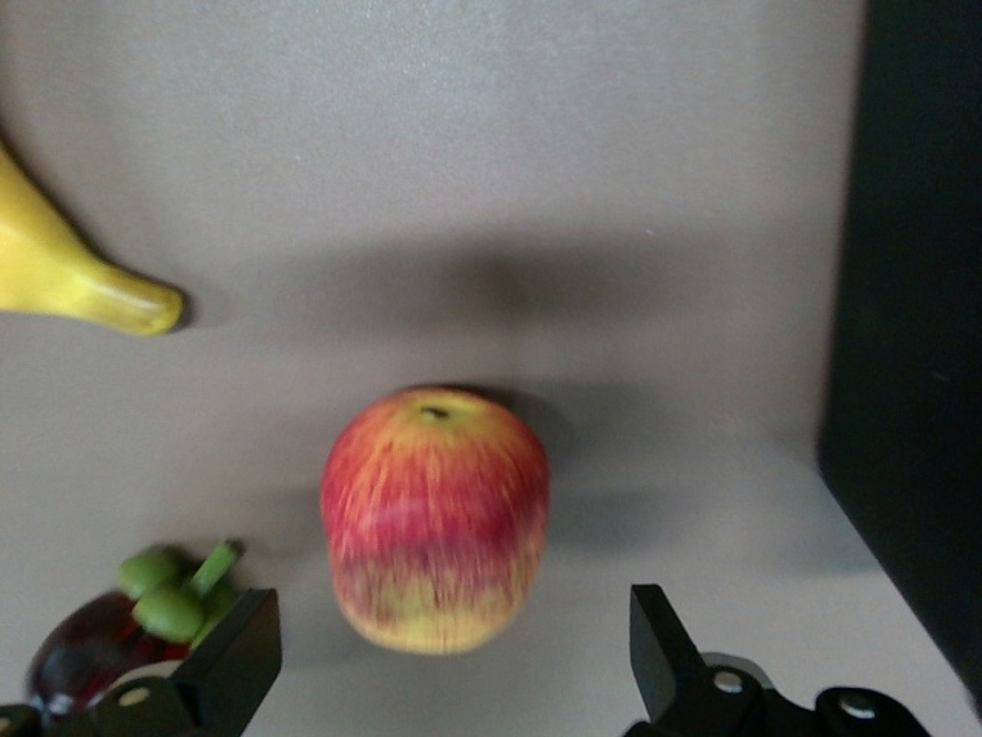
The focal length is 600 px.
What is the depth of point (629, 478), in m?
0.212
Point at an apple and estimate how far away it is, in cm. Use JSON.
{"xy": [434, 487], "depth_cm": 15.0}
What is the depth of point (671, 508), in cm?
21.7
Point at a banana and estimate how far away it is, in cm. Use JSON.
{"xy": [52, 275], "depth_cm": 16.7}
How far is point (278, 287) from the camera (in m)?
0.188
